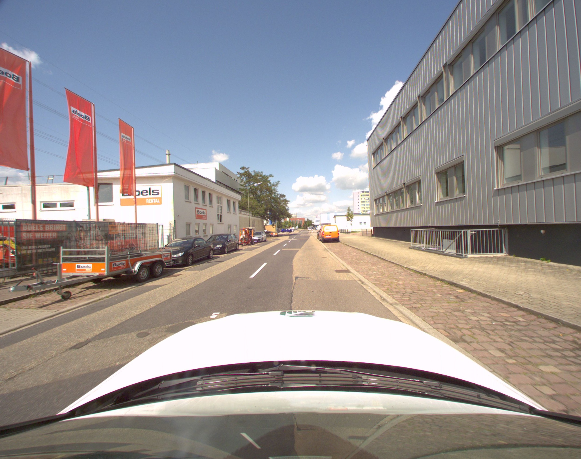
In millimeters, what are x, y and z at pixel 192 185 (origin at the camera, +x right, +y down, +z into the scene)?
(-8655, -3572, 18382)

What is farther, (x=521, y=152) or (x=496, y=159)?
(x=496, y=159)

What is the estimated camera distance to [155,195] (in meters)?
15.7

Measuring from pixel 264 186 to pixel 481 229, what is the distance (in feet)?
130

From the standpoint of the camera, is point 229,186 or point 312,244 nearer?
point 312,244

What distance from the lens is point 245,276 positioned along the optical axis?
780 cm

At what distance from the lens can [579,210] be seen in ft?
18.4

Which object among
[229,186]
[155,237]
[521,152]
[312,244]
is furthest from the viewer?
[229,186]

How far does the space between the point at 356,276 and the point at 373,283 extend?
39.1 inches

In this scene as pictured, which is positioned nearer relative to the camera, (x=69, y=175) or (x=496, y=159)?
(x=496, y=159)

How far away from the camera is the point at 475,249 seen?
8172 mm

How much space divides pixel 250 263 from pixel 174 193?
9.54m

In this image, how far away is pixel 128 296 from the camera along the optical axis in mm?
6215

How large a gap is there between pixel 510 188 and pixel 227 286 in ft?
32.6

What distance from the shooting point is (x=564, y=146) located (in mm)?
5965

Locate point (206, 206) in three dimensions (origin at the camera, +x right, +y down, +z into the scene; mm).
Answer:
(-8390, -2033, 20772)

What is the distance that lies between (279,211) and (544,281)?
142 feet

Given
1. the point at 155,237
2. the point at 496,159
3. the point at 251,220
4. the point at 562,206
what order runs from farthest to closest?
1. the point at 251,220
2. the point at 155,237
3. the point at 496,159
4. the point at 562,206

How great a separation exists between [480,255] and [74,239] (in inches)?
632

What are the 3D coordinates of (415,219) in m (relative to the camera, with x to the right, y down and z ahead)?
(7.95, -0.57, 14.25)

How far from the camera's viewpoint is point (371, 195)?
2385 cm

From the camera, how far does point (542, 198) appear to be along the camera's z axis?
653 centimetres

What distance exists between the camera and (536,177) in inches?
265
